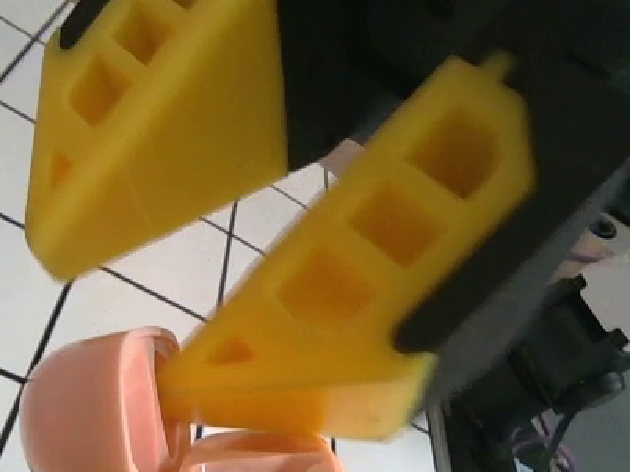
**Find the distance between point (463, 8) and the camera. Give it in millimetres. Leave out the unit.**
109

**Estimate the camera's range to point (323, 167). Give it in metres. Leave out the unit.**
0.67

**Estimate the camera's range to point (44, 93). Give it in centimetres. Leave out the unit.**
10

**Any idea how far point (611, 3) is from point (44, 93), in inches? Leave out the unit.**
3

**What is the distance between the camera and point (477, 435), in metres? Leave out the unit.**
0.52

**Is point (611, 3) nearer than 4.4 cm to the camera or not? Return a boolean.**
False

